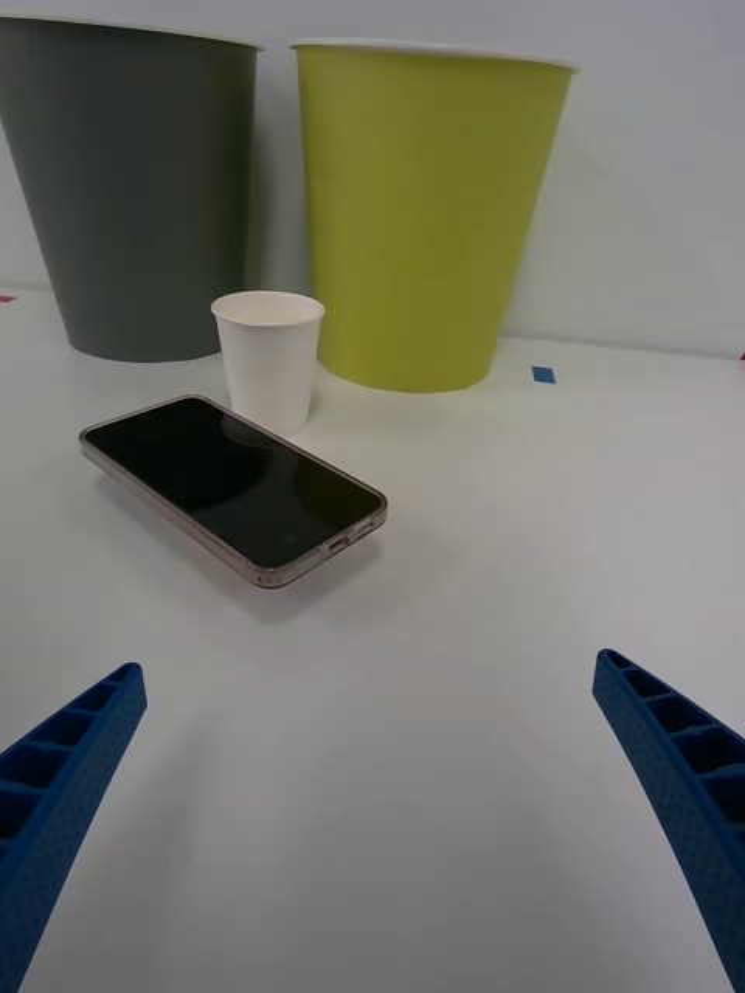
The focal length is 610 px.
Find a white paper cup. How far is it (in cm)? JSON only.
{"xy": [267, 357], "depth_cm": 37.4}
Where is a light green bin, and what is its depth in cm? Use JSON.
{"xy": [427, 217], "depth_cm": 41.5}
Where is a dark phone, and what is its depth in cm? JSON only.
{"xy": [233, 486], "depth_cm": 29.6}
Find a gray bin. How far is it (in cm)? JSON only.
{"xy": [132, 186], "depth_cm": 43.1}
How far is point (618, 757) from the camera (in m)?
0.23
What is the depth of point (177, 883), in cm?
18.0
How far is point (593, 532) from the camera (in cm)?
34.9
